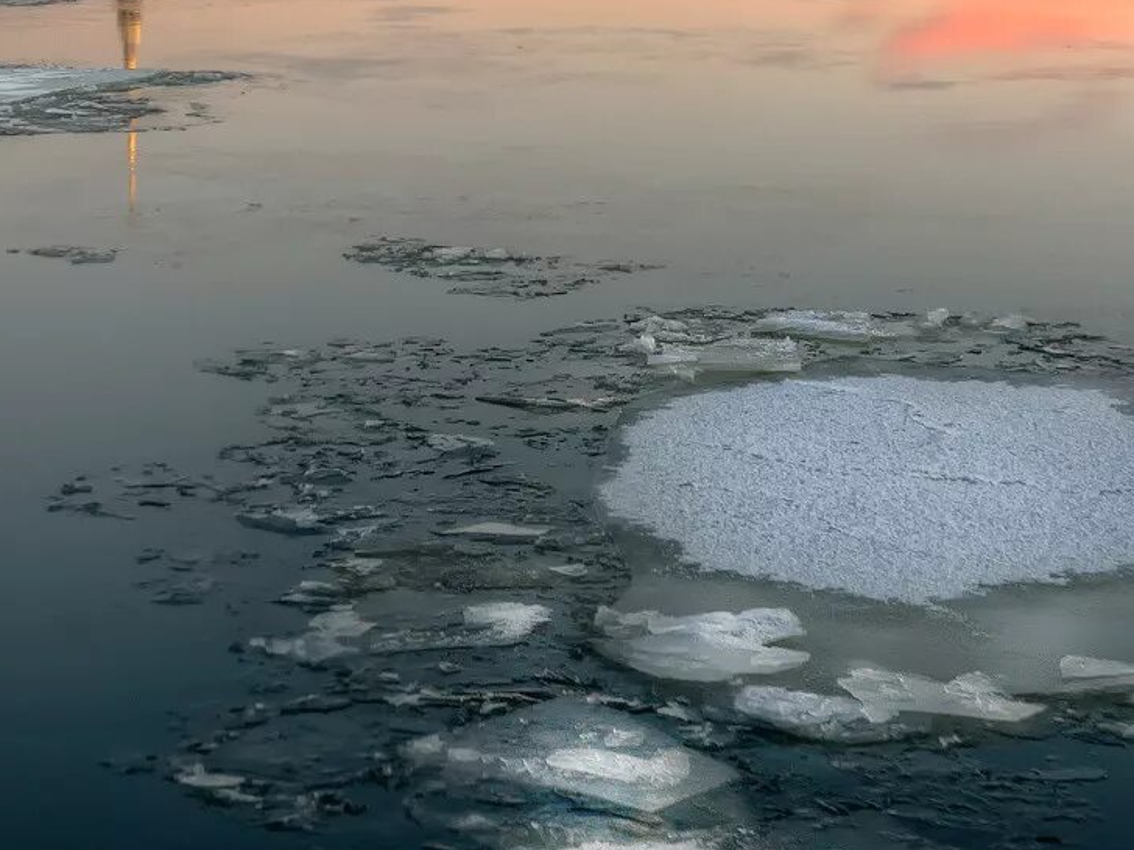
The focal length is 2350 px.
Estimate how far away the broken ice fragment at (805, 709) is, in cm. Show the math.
Opposite edges: (732, 705), (899, 726)
Physical size ~ 32.3 cm
Apparent size = sqrt((899 - 732)**2 + (726 - 705)**2) = 168 px
Depth = focal length * physical size / apparent size = 2350 * 32.3 / 168 = 451.8 cm
